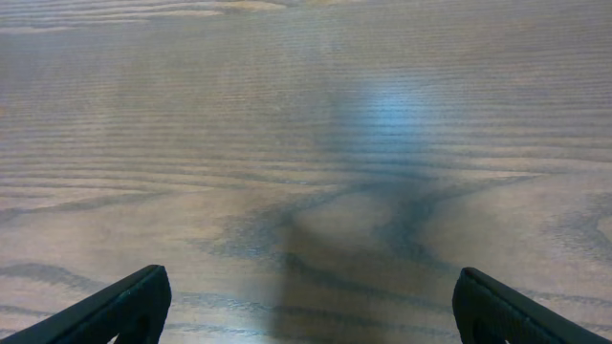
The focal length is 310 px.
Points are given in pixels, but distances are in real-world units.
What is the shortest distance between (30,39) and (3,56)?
0.029 meters

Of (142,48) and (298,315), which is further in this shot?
(142,48)

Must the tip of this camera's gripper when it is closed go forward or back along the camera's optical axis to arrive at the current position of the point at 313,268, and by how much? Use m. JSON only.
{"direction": "forward", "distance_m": 0.094}

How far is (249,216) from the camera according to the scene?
0.682 ft

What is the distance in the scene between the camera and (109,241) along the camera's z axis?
211mm

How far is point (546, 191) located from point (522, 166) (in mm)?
20

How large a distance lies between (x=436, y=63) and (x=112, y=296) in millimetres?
252

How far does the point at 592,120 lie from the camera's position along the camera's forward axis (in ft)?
0.686

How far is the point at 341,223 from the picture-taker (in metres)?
0.199

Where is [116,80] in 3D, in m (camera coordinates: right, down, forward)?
(-0.170, -0.081, 0.272)

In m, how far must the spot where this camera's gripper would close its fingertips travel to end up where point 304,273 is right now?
0.098

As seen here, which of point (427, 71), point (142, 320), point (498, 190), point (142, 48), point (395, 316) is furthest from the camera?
point (142, 48)

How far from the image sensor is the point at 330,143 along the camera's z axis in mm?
224

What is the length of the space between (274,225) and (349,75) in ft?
0.430

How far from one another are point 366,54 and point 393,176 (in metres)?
0.109

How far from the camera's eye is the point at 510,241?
18.4 centimetres

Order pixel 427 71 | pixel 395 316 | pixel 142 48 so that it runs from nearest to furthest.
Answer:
pixel 395 316 < pixel 427 71 < pixel 142 48

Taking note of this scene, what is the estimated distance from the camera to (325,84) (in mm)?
245

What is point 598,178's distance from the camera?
0.193 meters

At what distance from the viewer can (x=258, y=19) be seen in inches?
11.19

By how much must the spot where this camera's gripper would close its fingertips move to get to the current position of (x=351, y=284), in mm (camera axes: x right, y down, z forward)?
(26, 32, 89)

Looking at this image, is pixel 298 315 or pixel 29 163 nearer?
pixel 298 315

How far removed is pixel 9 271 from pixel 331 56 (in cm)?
28.1

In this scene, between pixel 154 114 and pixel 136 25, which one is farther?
pixel 136 25

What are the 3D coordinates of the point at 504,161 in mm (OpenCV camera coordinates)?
(129, -7, 204)

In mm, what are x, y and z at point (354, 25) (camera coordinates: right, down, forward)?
(40, -128, 268)

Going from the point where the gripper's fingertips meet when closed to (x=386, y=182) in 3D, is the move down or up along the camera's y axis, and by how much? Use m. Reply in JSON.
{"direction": "up", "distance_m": 0.027}
